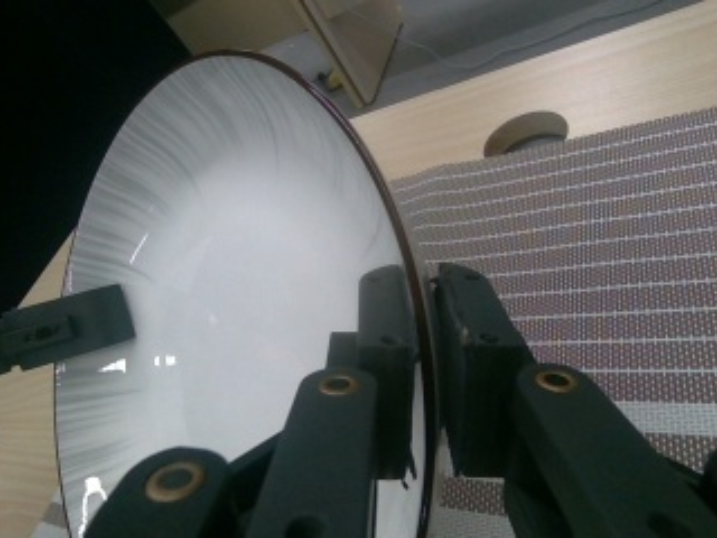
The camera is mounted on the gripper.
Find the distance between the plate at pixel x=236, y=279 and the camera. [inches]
approx. 7.5 in
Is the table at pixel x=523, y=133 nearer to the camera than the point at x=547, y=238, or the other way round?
the point at x=547, y=238
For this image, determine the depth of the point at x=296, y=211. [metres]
approx. 0.169 m
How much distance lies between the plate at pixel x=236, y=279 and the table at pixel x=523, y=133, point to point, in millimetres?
approx. 203 mm
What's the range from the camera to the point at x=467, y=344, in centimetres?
approx. 7.4 cm
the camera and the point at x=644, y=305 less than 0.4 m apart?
yes
